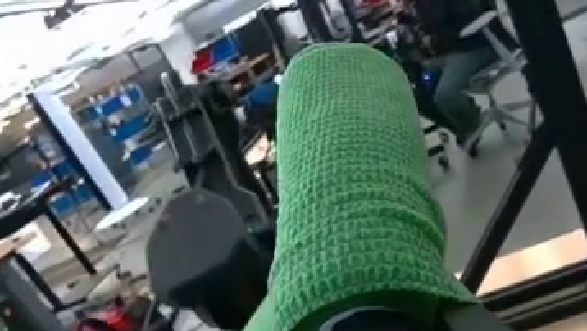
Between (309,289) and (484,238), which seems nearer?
(309,289)

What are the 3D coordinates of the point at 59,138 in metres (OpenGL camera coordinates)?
(-1.507, 0.164, -3.742)

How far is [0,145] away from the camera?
447.2cm

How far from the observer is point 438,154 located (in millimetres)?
3787

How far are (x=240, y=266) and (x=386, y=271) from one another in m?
0.220

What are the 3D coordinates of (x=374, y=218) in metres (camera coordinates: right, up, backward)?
(0.015, -0.010, -0.095)

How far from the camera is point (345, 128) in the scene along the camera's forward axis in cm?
11.6

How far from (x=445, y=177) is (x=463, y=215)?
637 millimetres

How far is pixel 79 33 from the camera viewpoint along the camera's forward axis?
5162 mm

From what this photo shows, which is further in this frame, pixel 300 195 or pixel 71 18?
pixel 71 18

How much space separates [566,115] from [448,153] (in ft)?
10.998

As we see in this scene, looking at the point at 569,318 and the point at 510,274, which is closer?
the point at 569,318

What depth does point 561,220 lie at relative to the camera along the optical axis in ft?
7.436

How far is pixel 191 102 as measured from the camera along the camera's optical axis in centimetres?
55.7

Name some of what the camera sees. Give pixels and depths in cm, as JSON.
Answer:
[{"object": "roll", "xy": [351, 158], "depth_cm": 10.8}]

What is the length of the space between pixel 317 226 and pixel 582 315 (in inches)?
23.57

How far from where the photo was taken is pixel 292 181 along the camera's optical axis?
11.2 centimetres

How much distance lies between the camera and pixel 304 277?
9.2 centimetres
